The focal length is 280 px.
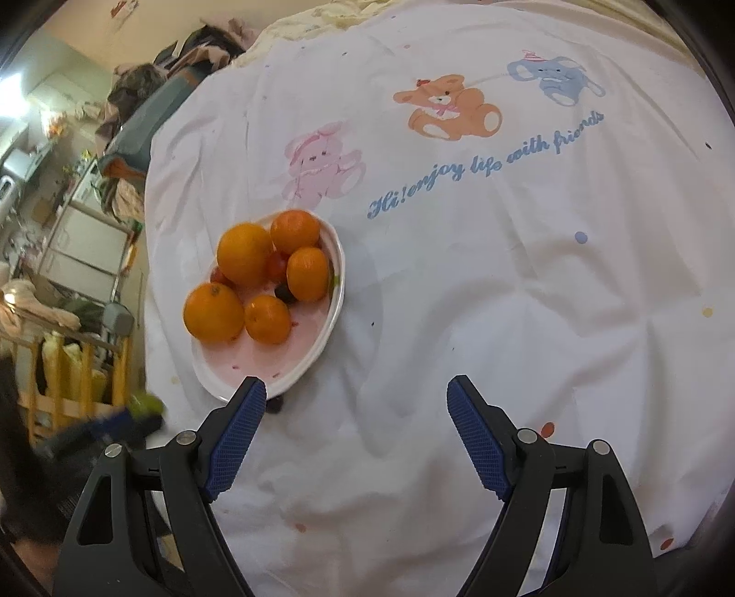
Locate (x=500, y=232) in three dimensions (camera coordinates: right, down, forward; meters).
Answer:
(0.109, -0.056, 0.190)

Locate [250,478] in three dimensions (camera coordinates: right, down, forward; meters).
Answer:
(-0.098, 0.159, 0.213)

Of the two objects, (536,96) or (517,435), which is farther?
(536,96)

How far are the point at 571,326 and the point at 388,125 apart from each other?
0.870ft

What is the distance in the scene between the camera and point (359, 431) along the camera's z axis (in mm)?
191

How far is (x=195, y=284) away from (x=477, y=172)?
341 mm

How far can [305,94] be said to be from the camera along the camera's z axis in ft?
1.211

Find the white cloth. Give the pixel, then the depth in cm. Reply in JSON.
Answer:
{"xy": [482, 293], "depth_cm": 18.5}

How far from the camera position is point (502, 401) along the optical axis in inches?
6.02

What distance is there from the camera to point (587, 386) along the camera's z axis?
130 millimetres

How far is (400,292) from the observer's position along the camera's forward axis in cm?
20.9

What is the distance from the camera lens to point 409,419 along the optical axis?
0.175 m

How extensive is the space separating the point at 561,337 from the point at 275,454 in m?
0.240

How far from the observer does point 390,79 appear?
29.4 cm

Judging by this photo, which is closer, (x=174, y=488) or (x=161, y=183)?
(x=174, y=488)

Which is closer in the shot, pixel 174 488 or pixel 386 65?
pixel 174 488

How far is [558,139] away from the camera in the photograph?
17.6 cm

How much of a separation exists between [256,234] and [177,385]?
19.8 centimetres
